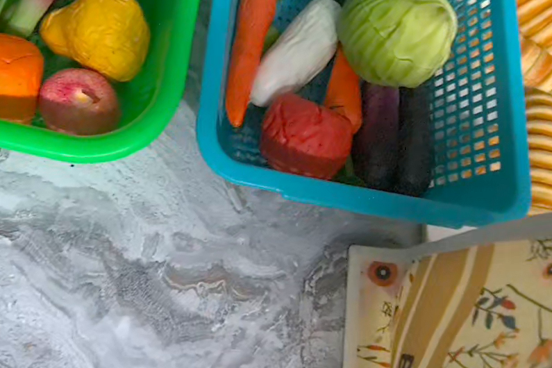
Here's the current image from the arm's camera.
To reach the white radish, which way would the cabbage need to slide across the image, right or left?
left
Toward the carrot: must the cabbage shift left or right in the frame?
left
Is the gripper opening of 1 inch wide enough to fit around the white radish?
no
